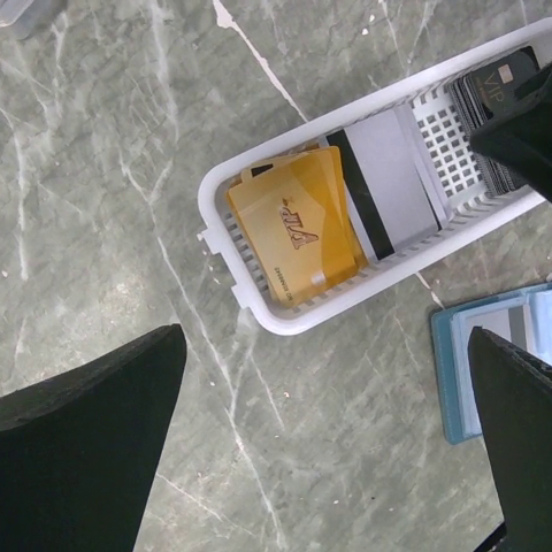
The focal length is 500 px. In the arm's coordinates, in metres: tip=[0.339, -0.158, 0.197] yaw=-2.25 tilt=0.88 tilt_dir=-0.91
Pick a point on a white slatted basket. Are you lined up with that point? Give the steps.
White slatted basket: pixel (483, 212)
Where the gripper would land if lowered straight down: (261, 294)
Offset right in the picture ≈ 0.146 m
Offset up in the picture ≈ 0.056 m
Picture right, in the arm's axes = (cos(yaw), sin(yaw)) = (cos(-2.25), sin(-2.25)) = (-0.628, -0.778)
Picture up, in the arm's axes = (-sin(yaw), cos(yaw)) = (0.778, -0.628)
Move = offset right * picture right + offset up * picture up = 0.146 * (-0.628, -0.778) + 0.056 * (0.778, -0.628) = (-0.048, -0.149) m
New position = tip + move = (0.339, -0.158) + (-0.048, -0.149) = (0.291, -0.307) m
Length of the move = sqrt((-0.048)^2 + (-0.149)^2) = 0.157 m
Lined up (within 0.02 m)? 0.157 >= 0.02, so no
